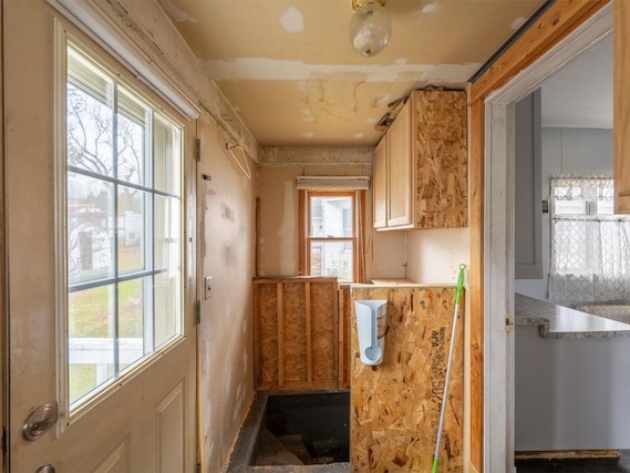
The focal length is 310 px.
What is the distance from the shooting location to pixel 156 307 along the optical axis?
4.27 feet

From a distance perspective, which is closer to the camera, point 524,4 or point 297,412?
point 524,4

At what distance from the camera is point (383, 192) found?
2.59 meters

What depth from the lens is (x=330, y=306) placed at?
10.1 feet

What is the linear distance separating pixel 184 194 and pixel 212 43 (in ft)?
2.31

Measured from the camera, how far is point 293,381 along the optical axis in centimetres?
301

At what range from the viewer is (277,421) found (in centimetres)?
284

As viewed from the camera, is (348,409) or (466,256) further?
(348,409)

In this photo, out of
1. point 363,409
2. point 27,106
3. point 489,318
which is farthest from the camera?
point 363,409

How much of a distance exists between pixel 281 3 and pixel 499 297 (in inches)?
67.1

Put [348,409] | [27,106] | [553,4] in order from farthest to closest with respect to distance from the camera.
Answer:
[348,409]
[553,4]
[27,106]

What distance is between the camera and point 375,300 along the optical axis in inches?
74.2

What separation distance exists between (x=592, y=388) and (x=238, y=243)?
2620 millimetres

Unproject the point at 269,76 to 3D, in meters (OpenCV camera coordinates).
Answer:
(-0.25, -0.90, 1.74)

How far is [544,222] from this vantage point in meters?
3.32

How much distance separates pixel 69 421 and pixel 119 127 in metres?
0.87

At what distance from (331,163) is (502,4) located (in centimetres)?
211

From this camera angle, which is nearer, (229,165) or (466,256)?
(466,256)

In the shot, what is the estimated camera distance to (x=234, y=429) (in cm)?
221

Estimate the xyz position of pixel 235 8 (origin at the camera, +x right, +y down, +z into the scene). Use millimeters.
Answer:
(-302, -873, 1194)

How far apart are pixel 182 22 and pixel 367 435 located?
2385 millimetres

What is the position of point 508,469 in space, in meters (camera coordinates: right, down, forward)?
(1.04, 1.24, 1.60)

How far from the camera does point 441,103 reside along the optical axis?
5.93 feet
